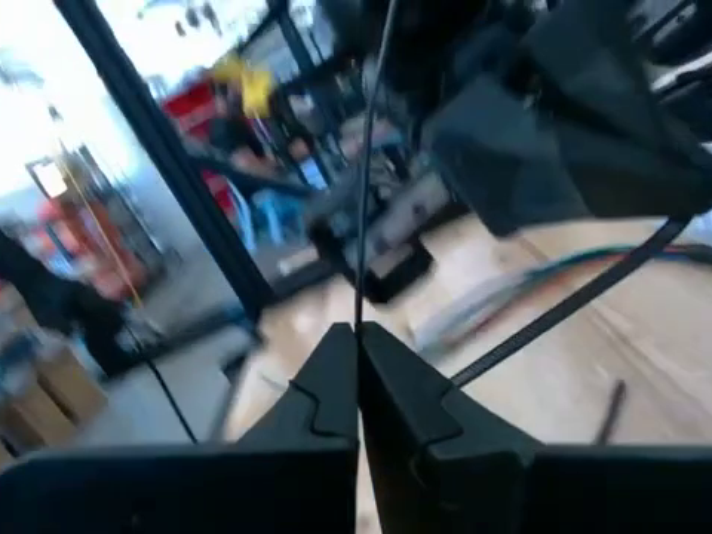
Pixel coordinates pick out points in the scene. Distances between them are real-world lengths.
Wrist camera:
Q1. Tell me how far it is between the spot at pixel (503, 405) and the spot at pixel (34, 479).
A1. About 296 millimeters

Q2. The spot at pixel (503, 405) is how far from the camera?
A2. About 299 millimeters

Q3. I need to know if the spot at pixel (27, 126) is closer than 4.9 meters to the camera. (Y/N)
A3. Y

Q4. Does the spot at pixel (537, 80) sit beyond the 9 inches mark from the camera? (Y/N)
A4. N

